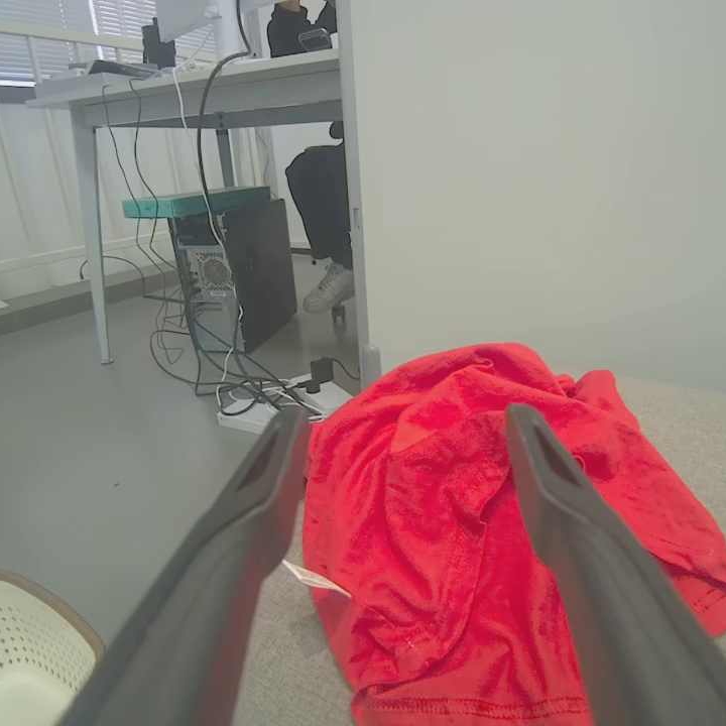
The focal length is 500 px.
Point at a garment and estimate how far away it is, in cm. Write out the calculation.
Position in the image: (315, 172)
Endpoints: (314, 147), (322, 258)
Size in pixels = sqrt((322 - 314)^2 + (258 - 147)^2) = 111 px
True size ≈ 33.3 cm
Depth = focal length * true size / size in pixels = 500 * 33.3 / 111 = 150.0 cm
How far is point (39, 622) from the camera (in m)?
0.499
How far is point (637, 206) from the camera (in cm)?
70.0
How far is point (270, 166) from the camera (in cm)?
224.4
